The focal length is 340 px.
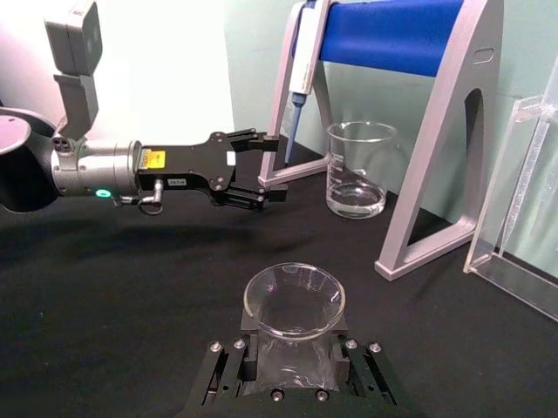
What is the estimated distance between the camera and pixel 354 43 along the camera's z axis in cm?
39.9

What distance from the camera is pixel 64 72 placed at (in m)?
0.248

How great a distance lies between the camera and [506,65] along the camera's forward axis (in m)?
0.359

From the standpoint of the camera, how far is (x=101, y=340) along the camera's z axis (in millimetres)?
315

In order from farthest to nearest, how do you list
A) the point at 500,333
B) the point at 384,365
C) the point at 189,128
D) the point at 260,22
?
the point at 189,128, the point at 260,22, the point at 500,333, the point at 384,365

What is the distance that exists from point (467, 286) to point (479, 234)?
0.056 metres

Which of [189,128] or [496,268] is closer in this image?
[496,268]

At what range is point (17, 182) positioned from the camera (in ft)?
1.031

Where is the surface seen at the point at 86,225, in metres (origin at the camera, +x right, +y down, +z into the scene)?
(-0.275, 0.024, 0.493)

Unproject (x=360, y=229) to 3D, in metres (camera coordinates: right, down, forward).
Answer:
(0.112, 0.027, 0.459)

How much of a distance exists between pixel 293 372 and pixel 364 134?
41.6 cm

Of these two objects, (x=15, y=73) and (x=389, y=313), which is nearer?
(x=389, y=313)

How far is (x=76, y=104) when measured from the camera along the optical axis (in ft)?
0.898

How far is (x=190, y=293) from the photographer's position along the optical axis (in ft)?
1.191

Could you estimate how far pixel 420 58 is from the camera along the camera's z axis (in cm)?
32.8

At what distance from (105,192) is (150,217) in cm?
17.7

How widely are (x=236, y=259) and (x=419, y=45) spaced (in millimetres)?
299

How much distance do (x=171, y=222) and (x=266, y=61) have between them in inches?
19.36

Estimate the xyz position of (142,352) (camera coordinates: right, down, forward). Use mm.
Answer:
(-119, 127, 302)

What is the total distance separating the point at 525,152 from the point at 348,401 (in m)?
0.330

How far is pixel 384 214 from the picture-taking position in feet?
1.614

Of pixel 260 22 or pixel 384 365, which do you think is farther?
pixel 260 22

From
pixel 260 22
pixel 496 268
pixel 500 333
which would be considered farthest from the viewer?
pixel 260 22
